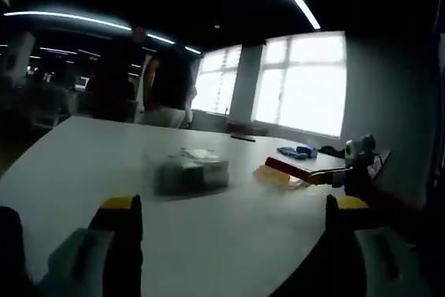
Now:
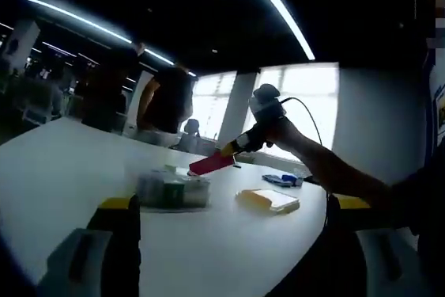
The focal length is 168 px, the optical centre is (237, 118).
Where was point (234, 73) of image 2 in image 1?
[239, 46]
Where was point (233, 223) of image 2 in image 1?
[254, 201]
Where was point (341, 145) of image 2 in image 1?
[351, 112]
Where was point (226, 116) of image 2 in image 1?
[235, 90]
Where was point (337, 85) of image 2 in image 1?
[344, 53]
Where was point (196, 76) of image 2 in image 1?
[201, 53]
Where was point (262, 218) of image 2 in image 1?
[281, 193]
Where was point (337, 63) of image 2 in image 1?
[343, 32]
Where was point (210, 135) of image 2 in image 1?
[221, 110]
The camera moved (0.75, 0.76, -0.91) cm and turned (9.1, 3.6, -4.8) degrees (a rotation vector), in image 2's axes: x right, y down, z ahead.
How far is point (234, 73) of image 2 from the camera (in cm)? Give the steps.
In image 1: (239, 46)
Lens distortion: small
With the camera's turn undone = (239, 46) rotated by (-9.1, -3.6, 4.8) degrees = (233, 76)
Disparity in y = 76 - 73 = 3 px, too small to triangulate
Depth ≈ 416.1 cm
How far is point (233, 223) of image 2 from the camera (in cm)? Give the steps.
In image 1: (254, 201)
Lens distortion: too large to triangulate
Depth ≈ 30.5 cm
